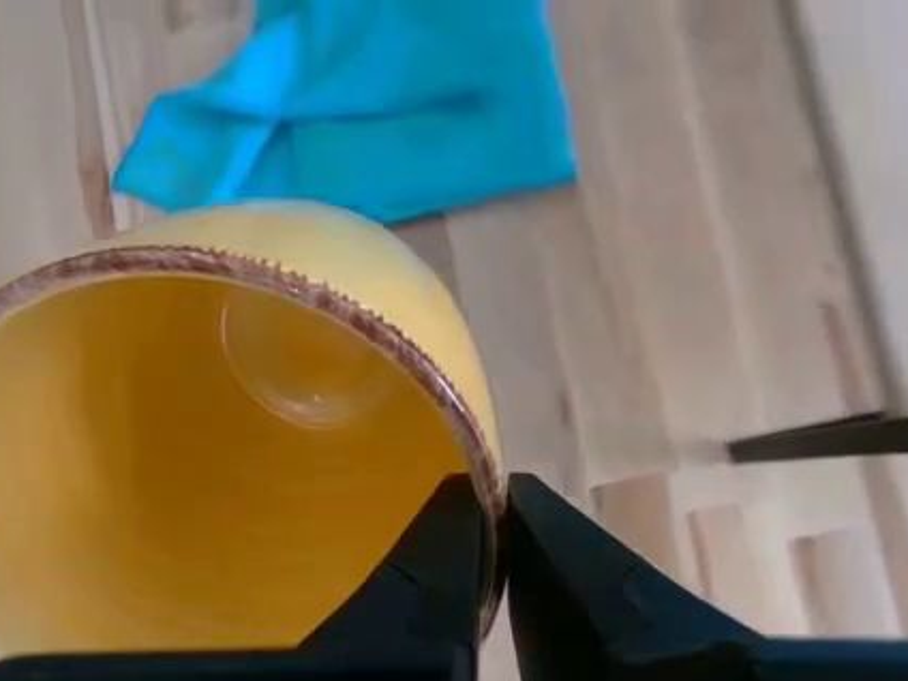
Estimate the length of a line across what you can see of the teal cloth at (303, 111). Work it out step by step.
Actual size ≈ 22.0 cm
Endpoints: (148, 111), (564, 111)
Apparent size = 564 - 148 = 416 px
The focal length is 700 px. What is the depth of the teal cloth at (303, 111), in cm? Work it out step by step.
Distance from the camera = focal length · actual size / apparent size = 700 · 22.0 / 416 = 37.0 cm
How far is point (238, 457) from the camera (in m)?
0.14
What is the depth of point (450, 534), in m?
0.08
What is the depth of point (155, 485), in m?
0.13
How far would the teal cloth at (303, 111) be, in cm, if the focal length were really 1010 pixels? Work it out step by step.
Distance from the camera = focal length · actual size / apparent size = 1010 · 22.0 / 416 = 53.4 cm
